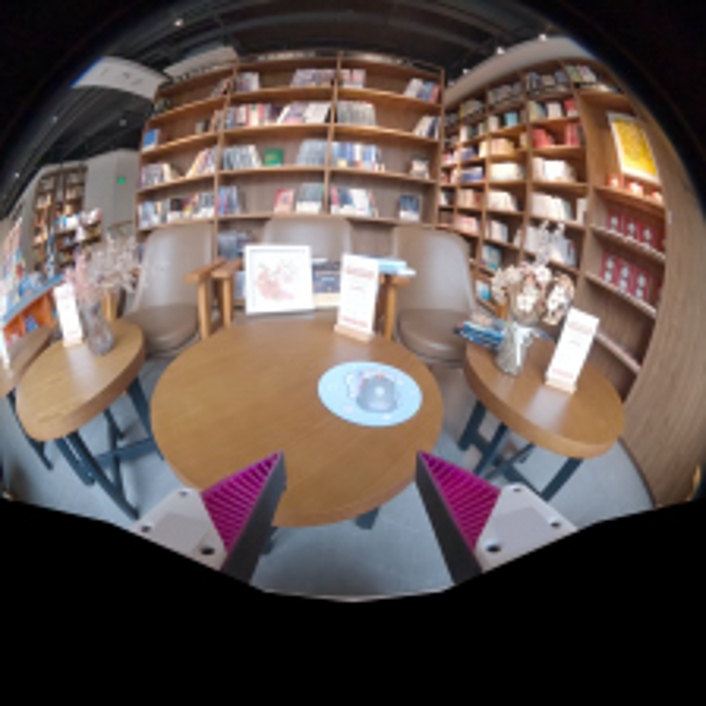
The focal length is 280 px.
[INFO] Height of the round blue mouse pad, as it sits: 1.6 inches
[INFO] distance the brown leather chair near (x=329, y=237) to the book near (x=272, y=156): 50.1 inches
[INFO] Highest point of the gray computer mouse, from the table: 1.6 inches
